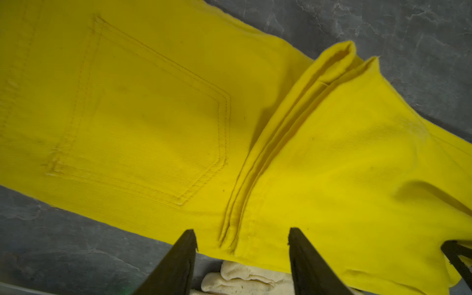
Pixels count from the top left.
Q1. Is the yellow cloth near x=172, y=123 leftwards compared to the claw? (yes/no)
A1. yes

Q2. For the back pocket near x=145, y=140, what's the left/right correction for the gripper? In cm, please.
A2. left: 8.5 cm

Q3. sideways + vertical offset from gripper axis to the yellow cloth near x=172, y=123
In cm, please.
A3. left: 5.9 cm and up: 3.7 cm

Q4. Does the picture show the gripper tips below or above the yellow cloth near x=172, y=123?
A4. below

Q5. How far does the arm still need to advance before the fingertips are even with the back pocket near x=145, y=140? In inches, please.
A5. 3.0 in

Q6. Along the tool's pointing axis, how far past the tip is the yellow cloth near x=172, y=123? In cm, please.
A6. 8.1 cm

